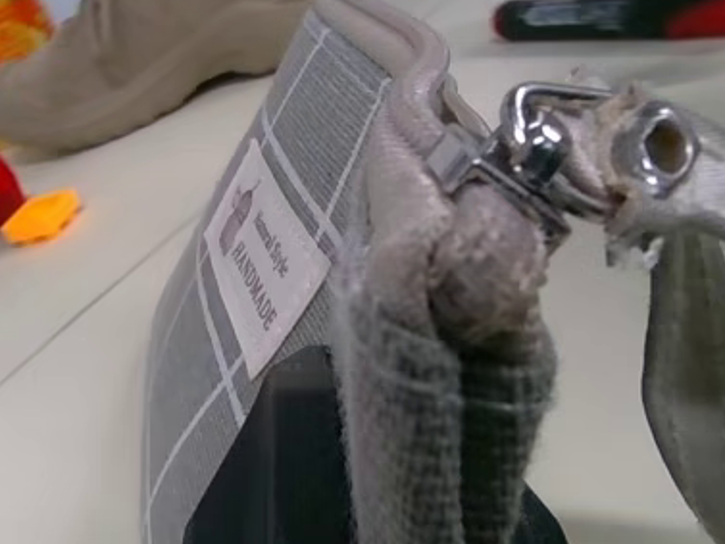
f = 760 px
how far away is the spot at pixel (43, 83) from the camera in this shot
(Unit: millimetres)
471
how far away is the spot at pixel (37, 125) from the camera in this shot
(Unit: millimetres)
476
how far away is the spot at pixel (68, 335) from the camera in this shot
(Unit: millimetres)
281
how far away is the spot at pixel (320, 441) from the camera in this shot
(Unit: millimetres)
68
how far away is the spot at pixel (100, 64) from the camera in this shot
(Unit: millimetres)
459
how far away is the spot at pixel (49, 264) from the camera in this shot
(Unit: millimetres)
347
